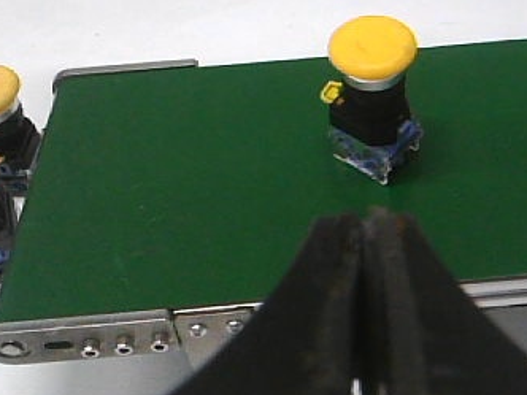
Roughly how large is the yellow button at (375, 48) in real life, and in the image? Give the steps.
Physical size ≈ 3.6 cm
Edge pixels: (329, 48), (416, 48)
Apparent size = 416 - 329 = 87 px
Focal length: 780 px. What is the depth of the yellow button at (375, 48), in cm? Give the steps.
Distance = focal length · physical size / apparent size = 780 · 3.6 / 87 = 32.3 cm
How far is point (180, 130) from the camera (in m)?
0.396
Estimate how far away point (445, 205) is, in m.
0.356
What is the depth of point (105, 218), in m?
0.360
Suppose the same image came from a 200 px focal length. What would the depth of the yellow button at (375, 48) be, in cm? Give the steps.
Distance = focal length · physical size / apparent size = 200 · 3.6 / 87 = 8.3 cm
